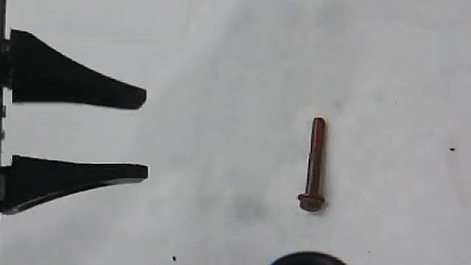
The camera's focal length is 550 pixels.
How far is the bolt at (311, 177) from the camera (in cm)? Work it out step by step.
Real size ≈ 7.6 cm
Edge pixels: (311, 212), (313, 119)
Apparent size = √((313 - 311)² + (212 - 119)²) = 93 px
Distance = focal length × real size / apparent size = 550 × 7.6 / 93 = 44.9 cm
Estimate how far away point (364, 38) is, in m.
0.44
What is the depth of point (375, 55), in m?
0.44
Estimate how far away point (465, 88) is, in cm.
40.3
